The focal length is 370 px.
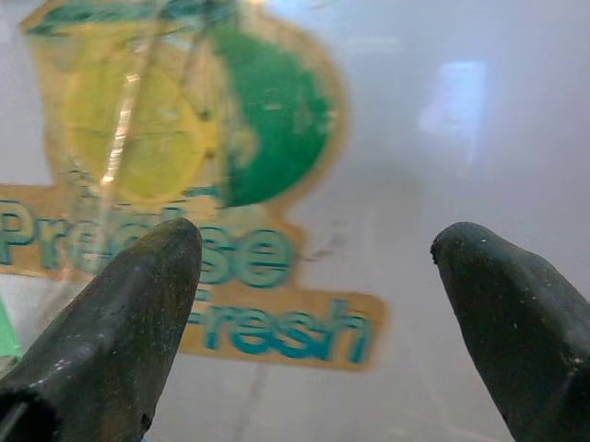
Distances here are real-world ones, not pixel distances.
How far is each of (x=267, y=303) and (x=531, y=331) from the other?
0.122 m

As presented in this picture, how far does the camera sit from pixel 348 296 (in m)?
0.161

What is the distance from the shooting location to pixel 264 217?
157mm

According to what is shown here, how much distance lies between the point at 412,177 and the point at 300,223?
0.048 metres

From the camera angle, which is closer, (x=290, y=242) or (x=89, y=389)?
(x=89, y=389)

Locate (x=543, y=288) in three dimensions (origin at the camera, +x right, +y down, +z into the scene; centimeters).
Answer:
(4.5, 1.3, 6.6)

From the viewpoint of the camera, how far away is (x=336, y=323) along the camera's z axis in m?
0.167

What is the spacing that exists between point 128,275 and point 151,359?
0.016 meters

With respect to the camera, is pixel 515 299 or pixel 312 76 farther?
pixel 312 76

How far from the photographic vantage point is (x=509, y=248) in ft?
0.258

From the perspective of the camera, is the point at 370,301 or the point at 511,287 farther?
the point at 370,301

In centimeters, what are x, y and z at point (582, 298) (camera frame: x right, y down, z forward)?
(5.1, 1.5, 6.6)

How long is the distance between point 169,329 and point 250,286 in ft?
0.308

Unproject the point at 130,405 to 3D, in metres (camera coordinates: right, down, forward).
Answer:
(-0.028, 0.033, 0.064)

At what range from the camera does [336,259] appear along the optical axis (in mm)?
157

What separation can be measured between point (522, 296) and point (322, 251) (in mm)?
95

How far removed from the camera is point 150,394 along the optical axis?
0.231 ft

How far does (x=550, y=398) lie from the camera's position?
6.1 cm

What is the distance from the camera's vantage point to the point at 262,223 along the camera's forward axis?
6.24 inches

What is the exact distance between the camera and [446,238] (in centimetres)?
9.7

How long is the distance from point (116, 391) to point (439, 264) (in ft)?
0.268
